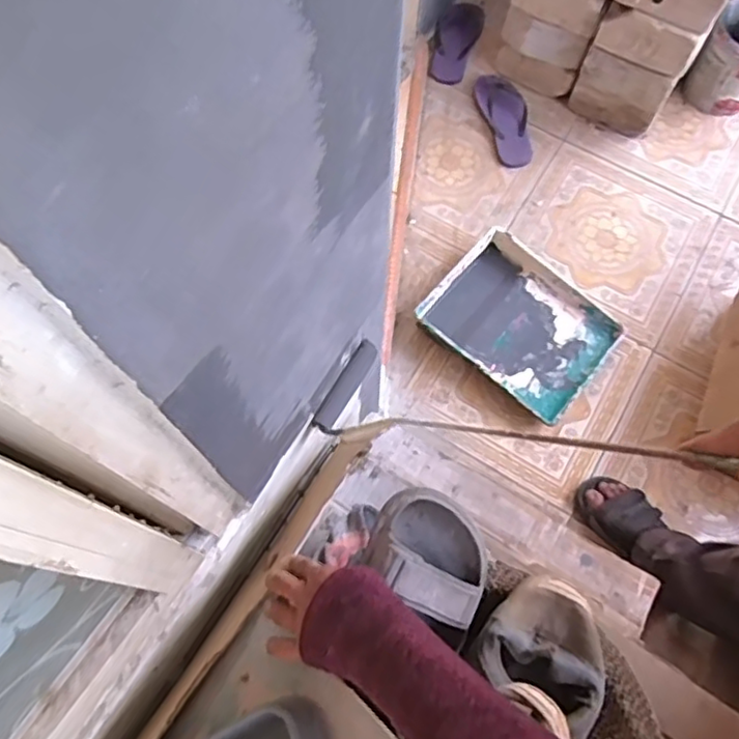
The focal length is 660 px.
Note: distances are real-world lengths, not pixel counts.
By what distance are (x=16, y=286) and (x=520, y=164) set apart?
4.829 feet

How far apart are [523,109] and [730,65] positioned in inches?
18.41

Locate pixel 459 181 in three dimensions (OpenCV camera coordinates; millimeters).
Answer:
(212, -440, 1533)

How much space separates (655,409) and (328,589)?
0.999 metres

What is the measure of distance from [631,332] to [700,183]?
450 mm

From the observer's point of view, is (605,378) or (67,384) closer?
(67,384)

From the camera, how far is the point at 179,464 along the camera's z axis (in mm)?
452

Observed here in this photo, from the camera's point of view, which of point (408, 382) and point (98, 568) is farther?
point (408, 382)

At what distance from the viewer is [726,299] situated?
1421mm

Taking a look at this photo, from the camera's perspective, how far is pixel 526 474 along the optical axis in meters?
1.293

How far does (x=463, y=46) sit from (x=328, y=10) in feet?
5.080

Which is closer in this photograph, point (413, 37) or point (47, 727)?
point (47, 727)

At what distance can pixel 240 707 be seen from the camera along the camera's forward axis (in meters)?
0.599

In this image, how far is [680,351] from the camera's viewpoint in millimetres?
1379

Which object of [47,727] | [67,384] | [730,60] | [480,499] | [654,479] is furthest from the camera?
[730,60]

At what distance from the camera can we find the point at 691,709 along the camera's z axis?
678 mm

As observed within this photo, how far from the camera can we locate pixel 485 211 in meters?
1.498

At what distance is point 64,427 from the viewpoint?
0.302m

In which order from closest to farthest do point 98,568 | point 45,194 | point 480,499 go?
point 45,194 < point 98,568 < point 480,499

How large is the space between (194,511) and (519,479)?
2.929ft

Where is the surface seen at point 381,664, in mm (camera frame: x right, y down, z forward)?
(9, 200, 451)

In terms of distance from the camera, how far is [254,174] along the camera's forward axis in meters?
0.317

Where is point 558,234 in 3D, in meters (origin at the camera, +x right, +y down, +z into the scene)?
(0.429, -0.306, 1.483)
